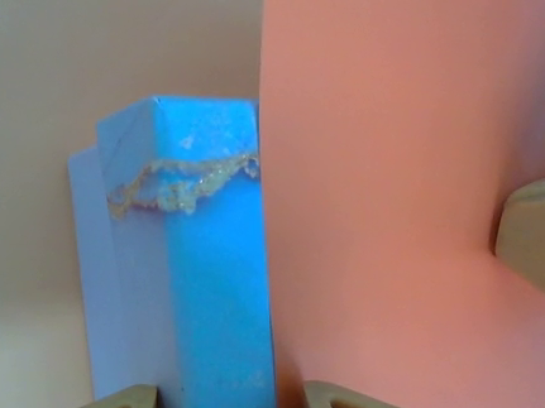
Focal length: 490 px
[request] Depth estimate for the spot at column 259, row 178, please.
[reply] Roughly 7.7 centimeters.
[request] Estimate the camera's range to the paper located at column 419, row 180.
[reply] I'd say 10.6 centimeters.
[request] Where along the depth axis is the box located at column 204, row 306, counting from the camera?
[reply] I'd say 7.4 centimeters.
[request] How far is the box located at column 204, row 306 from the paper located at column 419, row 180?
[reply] Roughly 5.6 centimeters.
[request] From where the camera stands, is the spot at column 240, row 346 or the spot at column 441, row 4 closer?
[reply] The spot at column 240, row 346 is nearer the lens.
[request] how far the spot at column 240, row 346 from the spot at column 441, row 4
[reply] Somewhere around 8.2 centimeters.
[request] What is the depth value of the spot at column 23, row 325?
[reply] I'd estimate 12.4 centimeters.
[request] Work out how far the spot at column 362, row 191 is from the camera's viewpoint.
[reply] It's roughly 9.6 centimeters from the lens.
